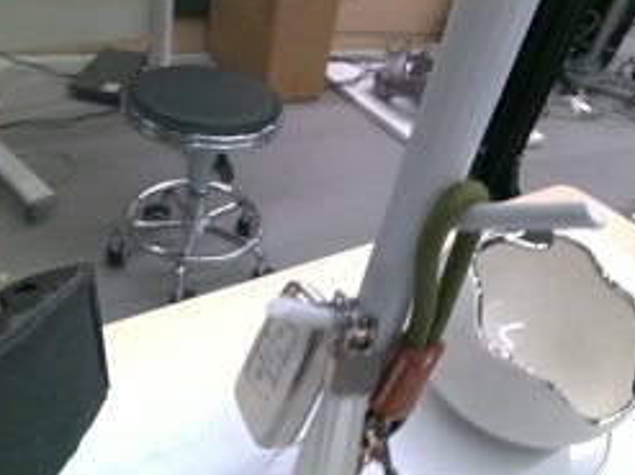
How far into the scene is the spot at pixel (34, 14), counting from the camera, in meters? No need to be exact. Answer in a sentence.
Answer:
The estimated depth of the spot at pixel (34, 14) from the camera is 1.54 m.
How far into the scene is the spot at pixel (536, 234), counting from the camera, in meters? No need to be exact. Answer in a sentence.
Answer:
The estimated depth of the spot at pixel (536, 234) from the camera is 0.31 m.
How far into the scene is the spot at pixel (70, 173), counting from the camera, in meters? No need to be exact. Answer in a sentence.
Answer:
The estimated depth of the spot at pixel (70, 173) from the camera is 1.58 m.
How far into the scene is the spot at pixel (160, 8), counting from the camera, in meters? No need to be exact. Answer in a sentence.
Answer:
The estimated depth of the spot at pixel (160, 8) from the camera is 1.67 m.
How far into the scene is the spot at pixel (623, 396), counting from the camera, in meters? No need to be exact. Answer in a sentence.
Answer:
The estimated depth of the spot at pixel (623, 396) from the camera is 0.31 m.
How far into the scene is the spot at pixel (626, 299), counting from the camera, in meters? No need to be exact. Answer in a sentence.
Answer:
The estimated depth of the spot at pixel (626, 299) from the camera is 0.34 m.
